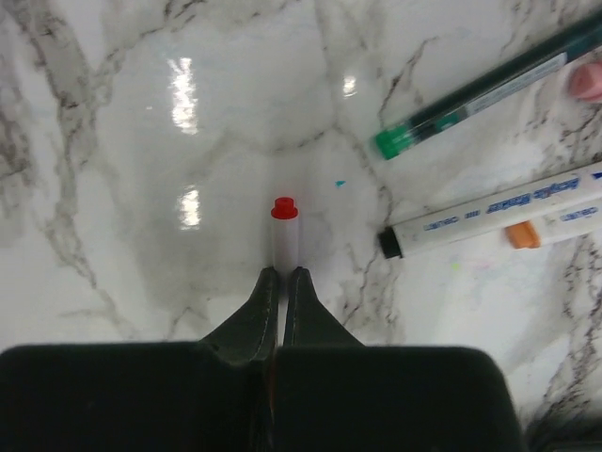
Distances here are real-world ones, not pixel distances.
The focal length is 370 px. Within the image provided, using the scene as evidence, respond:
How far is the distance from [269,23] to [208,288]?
10.4 centimetres

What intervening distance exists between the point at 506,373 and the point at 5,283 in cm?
24.0

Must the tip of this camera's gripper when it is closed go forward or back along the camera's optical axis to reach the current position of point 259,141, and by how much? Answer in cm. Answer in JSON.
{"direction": "back", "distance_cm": 2.2}

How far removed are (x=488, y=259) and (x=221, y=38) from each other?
13.2cm

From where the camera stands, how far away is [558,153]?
13.2cm

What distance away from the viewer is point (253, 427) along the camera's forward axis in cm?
6.3

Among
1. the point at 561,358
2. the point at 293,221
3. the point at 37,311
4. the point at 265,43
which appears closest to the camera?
the point at 265,43

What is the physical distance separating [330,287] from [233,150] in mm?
70

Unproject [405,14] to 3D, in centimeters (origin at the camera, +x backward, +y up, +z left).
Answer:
(-10.9, 6.3, -3.0)

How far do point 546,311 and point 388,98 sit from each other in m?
0.127

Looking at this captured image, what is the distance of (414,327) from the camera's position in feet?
0.564

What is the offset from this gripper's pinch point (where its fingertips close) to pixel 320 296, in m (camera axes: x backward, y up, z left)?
(-0.011, -0.010, -0.013)

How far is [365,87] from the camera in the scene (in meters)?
0.119

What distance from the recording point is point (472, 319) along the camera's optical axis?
17.1 centimetres

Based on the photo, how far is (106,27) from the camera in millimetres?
108

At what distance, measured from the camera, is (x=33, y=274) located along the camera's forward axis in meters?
0.151

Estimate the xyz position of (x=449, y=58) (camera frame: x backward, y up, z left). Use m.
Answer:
(-0.115, 0.053, -0.046)

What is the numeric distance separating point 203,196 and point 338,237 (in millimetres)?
54

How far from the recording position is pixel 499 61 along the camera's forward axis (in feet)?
0.380

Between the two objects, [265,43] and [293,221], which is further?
[293,221]

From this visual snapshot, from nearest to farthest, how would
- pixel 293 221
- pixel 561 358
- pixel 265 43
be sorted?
pixel 265 43
pixel 293 221
pixel 561 358

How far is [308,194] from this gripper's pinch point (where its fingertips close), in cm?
3.5

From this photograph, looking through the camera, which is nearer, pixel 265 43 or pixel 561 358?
pixel 265 43

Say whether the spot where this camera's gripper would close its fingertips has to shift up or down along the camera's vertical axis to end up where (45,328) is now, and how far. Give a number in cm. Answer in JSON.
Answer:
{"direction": "down", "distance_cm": 2.6}

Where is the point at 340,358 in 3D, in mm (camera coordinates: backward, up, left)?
(-33, -12, -3)

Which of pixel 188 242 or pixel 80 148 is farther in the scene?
pixel 188 242

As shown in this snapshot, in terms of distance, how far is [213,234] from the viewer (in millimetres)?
145
